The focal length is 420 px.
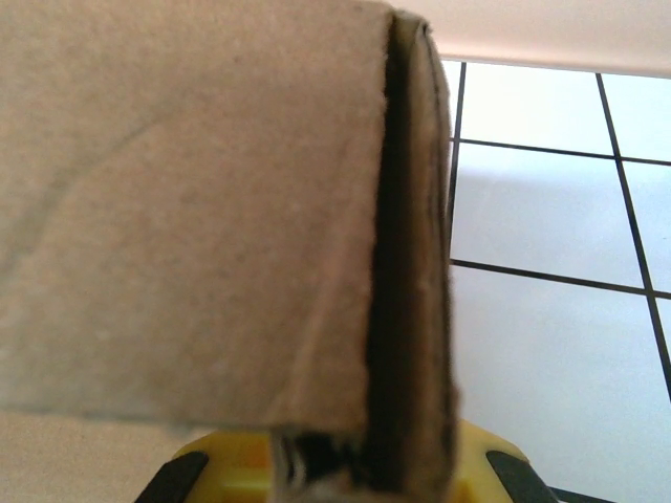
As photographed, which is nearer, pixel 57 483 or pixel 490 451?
pixel 490 451

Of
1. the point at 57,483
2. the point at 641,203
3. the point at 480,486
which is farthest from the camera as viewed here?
the point at 641,203

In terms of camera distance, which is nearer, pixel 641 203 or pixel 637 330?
pixel 637 330

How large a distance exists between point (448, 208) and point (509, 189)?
0.041 metres

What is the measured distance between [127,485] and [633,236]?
0.273 meters

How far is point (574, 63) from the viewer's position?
323mm

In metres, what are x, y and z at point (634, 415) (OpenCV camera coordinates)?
(0.124, 0.066, 0.170)

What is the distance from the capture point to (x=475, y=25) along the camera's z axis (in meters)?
0.337

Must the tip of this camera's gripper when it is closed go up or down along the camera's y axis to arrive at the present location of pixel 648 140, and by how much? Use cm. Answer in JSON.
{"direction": "up", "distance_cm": 10.9}

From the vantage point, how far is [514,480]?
55mm

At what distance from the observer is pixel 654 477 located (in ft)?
0.515

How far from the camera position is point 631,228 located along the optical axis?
226mm

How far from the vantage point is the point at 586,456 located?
16.2 centimetres

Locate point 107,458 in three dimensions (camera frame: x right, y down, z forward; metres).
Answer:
(-0.095, 0.084, 0.170)

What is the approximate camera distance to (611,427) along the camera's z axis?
0.168m

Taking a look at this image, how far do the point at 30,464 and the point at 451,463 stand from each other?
18.9 centimetres

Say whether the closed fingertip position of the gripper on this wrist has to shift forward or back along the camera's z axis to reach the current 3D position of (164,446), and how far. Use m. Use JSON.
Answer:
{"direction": "forward", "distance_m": 0.079}

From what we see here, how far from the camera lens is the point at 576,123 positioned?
28.0 cm

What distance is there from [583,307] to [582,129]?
0.466 feet

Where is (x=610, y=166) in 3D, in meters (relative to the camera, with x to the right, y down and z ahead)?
(0.171, -0.056, 0.255)

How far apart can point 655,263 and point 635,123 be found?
0.120 meters

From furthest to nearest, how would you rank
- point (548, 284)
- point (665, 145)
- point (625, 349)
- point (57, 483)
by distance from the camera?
point (665, 145) → point (548, 284) → point (625, 349) → point (57, 483)

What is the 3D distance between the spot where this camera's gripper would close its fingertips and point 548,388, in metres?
0.127

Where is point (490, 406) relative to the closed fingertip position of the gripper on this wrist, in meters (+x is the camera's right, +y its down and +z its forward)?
(0.064, 0.030, 0.082)

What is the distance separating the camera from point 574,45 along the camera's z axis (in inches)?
12.97

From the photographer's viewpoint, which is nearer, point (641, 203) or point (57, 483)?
point (57, 483)

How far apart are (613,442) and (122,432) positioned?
0.204 m
